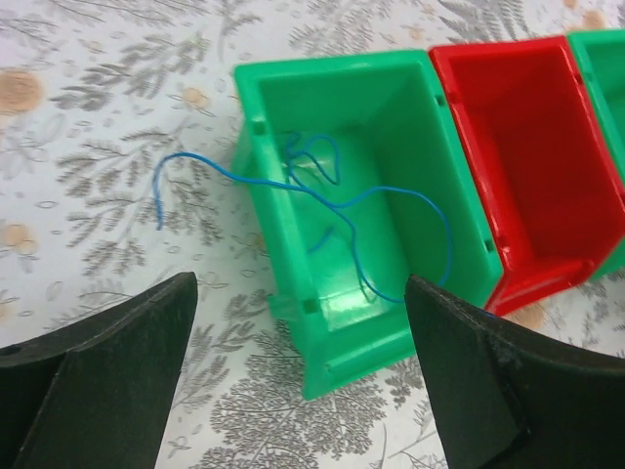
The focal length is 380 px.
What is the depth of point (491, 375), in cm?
8.1
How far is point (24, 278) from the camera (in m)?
0.21
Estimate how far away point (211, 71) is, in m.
0.27
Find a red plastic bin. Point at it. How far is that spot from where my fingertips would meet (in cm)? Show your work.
Where the fingertips would meet: at (301, 284), depth ≈ 14.9 cm
Red plastic bin: at (550, 188), depth ≈ 29.7 cm
Ahead = object depth - fingertip depth = 29.7 - 14.9 = 14.8 cm
Right of the fingertips ≈ 19.4 cm
Down from the fingertips ≈ -5.7 cm
Straight-line distance = sqrt(ahead^2 + right^2 + down^2) = sqrt(14.8^2 + 19.4^2 + (-5.7)^2) = 25.1 cm
